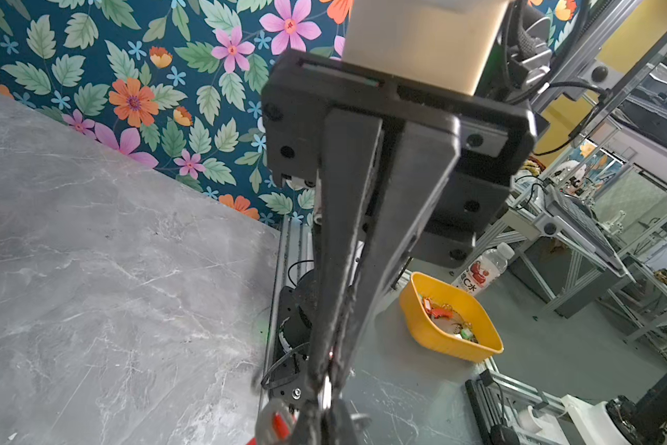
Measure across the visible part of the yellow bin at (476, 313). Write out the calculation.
True span ≈ 26.4 cm
Opposite edges: (398, 299), (501, 341)
Span in the image = √((501 − 398)² + (341 − 299)²) = 111 px
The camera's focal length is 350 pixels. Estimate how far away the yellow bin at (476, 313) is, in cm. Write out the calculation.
Depth = focal length × true span / span in the image = 350 × 26.4 / 111 = 83.2 cm
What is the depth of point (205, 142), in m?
0.714
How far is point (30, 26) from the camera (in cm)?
59.4
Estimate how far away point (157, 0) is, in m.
0.580
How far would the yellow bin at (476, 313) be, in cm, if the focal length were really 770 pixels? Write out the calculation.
Depth = focal length × true span / span in the image = 770 × 26.4 / 111 = 183.1 cm
